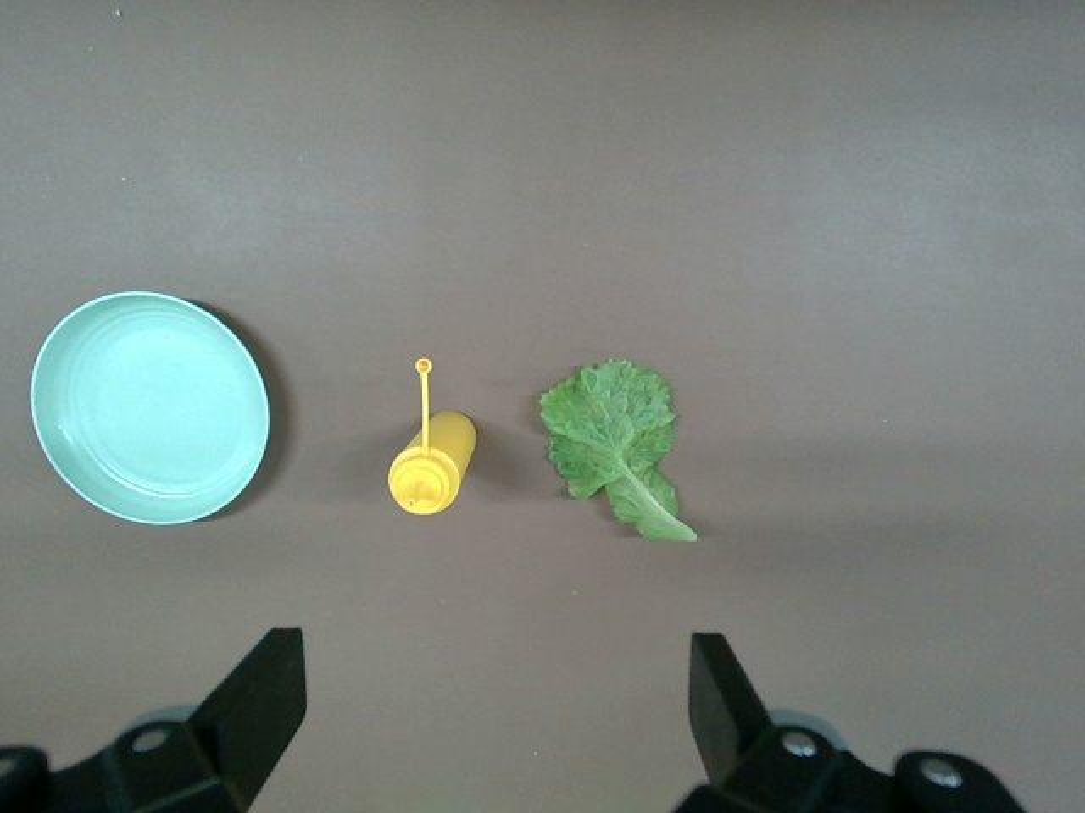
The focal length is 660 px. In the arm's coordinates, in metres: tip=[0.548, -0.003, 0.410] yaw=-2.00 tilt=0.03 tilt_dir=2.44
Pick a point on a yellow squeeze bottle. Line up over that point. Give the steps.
Yellow squeeze bottle: at (428, 473)
Spot straight below the gripper: (532, 411)
Offset right in the picture: about -0.065 m
Offset up in the picture: about -0.017 m
Picture right, in the arm's axes = (cos(yaw), sin(yaw)) = (cos(-2.00), sin(-2.00)) = (-0.416, -0.909)
Picture up, in the arm's axes = (-sin(yaw), cos(yaw)) = (0.909, -0.416)
Move = offset right * picture right + offset up * picture up = -0.065 * (-0.416, -0.909) + (-0.017) * (0.909, -0.416) = (0.012, 0.066) m
Goal = tip + move = (0.548, -0.003) + (0.012, 0.066) = (0.560, 0.063) m
Length of the move = sqrt(0.012^2 + 0.066^2) = 0.067 m
Lined up to begin with (within 0.02 m)? 0.067 >= 0.02, so no
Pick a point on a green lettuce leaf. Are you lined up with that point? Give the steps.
Green lettuce leaf: at (607, 415)
Spot straight below the gripper: (532, 411)
Offset right in the picture: about 0.063 m
Offset up in the picture: about -0.002 m
Picture right, in the arm's axes = (cos(yaw), sin(yaw)) = (cos(-2.00), sin(-2.00)) = (-0.416, -0.909)
Picture up, in the arm's axes = (-sin(yaw), cos(yaw)) = (0.909, -0.416)
Move = offset right * picture right + offset up * picture up = 0.063 * (-0.416, -0.909) + (-0.002) * (0.909, -0.416) = (-0.028, -0.056) m
Goal = tip + move = (0.548, -0.003) + (-0.028, -0.056) = (0.520, -0.059) m
Length of the move = sqrt((-0.028)^2 + (-0.056)^2) = 0.063 m
Lined up (within 0.02 m)? 0.063 >= 0.02, so no
